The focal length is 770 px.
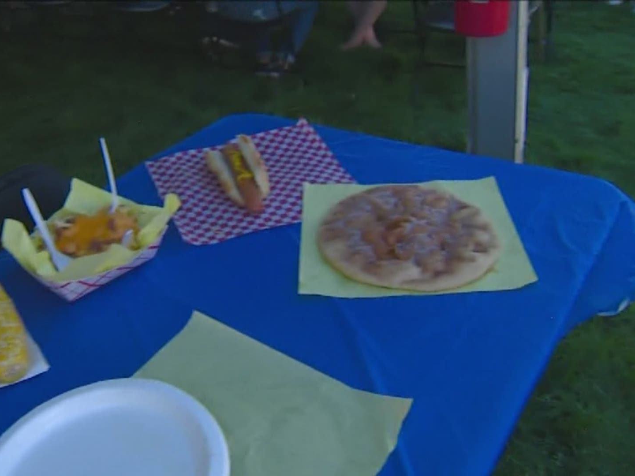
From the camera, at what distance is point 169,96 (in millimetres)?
3861

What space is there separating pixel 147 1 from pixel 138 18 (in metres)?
0.34

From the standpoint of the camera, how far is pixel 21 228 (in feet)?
4.24

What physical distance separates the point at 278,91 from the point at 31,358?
278 cm

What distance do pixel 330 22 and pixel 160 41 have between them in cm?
98

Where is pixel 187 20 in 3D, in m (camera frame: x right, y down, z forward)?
(-0.77, -1.29, 4.58)

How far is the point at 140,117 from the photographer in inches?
146

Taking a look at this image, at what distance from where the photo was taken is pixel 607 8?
14.1 ft

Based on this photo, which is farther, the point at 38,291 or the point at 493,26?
the point at 493,26

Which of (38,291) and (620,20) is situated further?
(620,20)

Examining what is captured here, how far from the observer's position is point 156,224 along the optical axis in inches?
52.0

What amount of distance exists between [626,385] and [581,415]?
0.18 m

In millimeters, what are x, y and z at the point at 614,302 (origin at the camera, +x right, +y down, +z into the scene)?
(500, 109, 1307)

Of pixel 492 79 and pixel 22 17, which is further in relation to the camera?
pixel 22 17

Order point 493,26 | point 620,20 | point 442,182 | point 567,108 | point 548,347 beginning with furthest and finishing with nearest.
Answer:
point 620,20
point 567,108
point 493,26
point 442,182
point 548,347

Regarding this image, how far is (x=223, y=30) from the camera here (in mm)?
3650

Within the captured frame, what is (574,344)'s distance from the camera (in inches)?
86.5

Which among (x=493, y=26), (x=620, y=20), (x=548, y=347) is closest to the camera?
(x=548, y=347)

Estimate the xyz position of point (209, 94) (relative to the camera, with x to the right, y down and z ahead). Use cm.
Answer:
(-53, -71, 382)

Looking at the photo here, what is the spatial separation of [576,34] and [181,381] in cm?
358

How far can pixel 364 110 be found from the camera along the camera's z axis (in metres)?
3.56

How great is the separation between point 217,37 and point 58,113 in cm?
87

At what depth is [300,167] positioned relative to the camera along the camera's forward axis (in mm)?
1591
